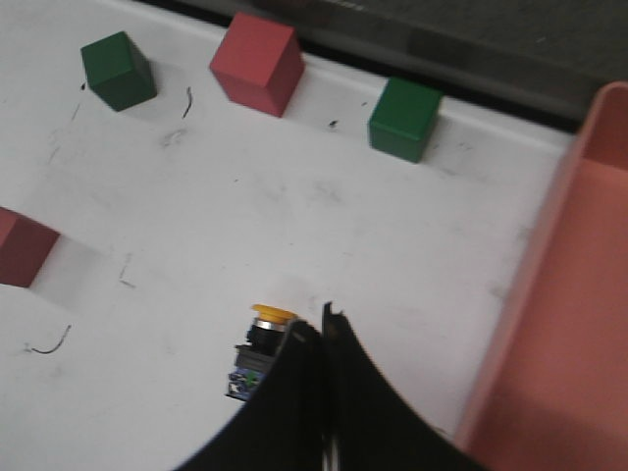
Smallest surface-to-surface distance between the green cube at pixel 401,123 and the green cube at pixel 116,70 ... 227 mm
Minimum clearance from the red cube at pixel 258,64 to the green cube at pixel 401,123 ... 91 mm
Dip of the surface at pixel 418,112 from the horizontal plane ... 4°
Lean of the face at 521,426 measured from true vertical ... 89°
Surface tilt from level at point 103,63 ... 2°
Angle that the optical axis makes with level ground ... 74°
